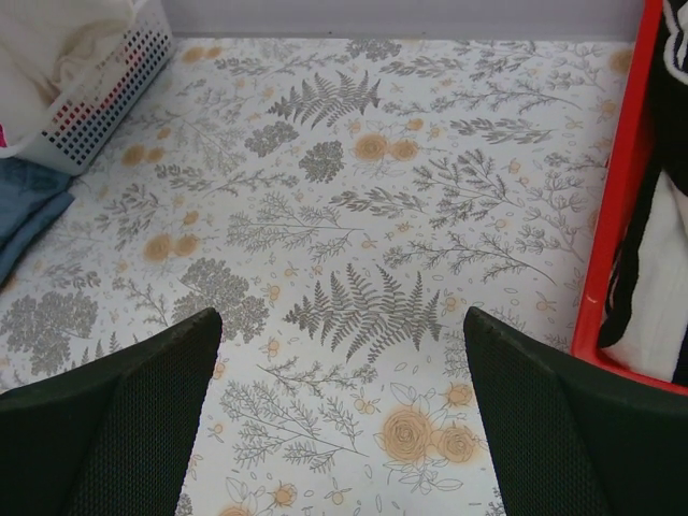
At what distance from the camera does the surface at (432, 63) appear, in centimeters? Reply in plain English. In this image, the depth of the surface at (432, 63) is roughly 52.5 centimeters.
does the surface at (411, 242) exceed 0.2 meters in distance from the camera yes
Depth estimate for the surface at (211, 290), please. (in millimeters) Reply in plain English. In camera coordinates, the surface at (211, 290) has a depth of 471 millimeters.
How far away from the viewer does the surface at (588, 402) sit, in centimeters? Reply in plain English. The estimated depth of the surface at (588, 402) from the camera is 7.2 centimeters.
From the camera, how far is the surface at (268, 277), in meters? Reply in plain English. Along the camera's viewing axis, the surface at (268, 277) is 0.458 meters out.
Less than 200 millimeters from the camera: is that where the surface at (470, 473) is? no
